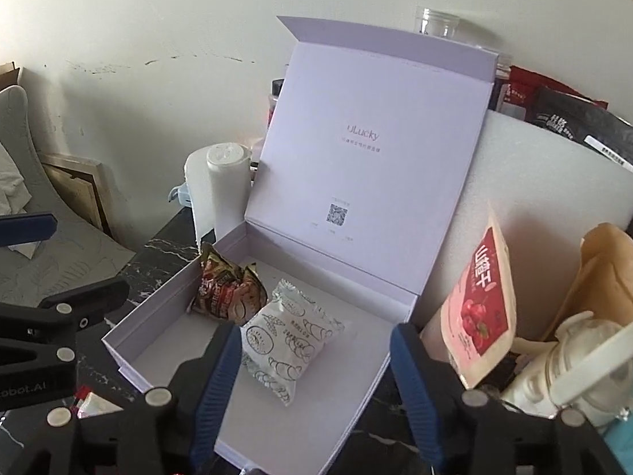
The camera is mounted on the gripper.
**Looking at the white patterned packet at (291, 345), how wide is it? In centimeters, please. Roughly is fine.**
7 cm

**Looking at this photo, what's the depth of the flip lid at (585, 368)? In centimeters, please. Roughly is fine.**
16 cm

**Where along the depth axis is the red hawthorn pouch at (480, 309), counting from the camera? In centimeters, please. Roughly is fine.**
23 cm

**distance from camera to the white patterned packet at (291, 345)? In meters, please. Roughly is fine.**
0.31 m

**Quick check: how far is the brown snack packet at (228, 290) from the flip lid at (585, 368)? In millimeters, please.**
320 mm

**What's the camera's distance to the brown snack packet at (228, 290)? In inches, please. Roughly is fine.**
14 in

